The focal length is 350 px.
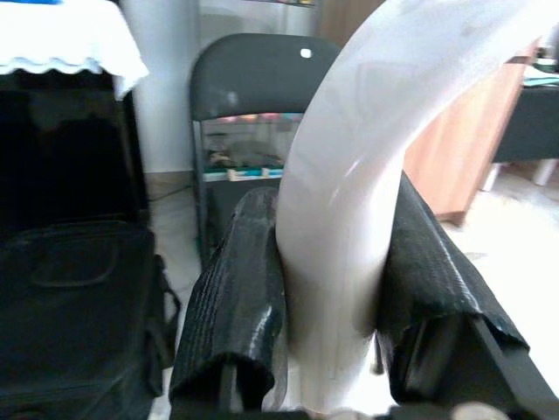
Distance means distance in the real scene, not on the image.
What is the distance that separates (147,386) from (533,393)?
2.932 feet

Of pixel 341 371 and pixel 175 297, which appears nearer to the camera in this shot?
pixel 341 371

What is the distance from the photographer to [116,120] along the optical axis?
2.962 ft

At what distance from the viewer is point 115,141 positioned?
0.957 metres

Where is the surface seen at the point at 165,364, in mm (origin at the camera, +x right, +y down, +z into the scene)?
(-286, 391, 865)

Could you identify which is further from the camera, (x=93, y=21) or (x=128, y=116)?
(x=128, y=116)

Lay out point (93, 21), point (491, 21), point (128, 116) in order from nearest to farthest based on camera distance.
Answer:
1. point (491, 21)
2. point (93, 21)
3. point (128, 116)

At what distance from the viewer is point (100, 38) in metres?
0.677

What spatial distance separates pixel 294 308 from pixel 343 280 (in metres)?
0.012

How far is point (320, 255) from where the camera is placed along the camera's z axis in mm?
61

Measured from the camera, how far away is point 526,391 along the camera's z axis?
65mm

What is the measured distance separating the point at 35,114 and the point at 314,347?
106.5 centimetres

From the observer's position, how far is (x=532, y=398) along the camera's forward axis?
64 mm

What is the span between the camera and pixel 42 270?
79.0 centimetres

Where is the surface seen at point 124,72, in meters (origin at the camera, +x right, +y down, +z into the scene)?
(-0.314, -0.267, 0.702)

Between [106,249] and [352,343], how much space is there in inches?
34.94

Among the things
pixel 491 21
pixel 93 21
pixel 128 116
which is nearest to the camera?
pixel 491 21

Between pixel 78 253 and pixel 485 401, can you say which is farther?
pixel 78 253

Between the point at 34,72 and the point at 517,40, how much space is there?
2.734 ft

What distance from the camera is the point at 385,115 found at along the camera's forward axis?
0.073 m

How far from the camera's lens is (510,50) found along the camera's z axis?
6.5 centimetres

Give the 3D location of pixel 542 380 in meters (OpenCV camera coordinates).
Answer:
(0.052, 0.035, 0.071)

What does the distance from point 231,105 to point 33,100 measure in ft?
1.660
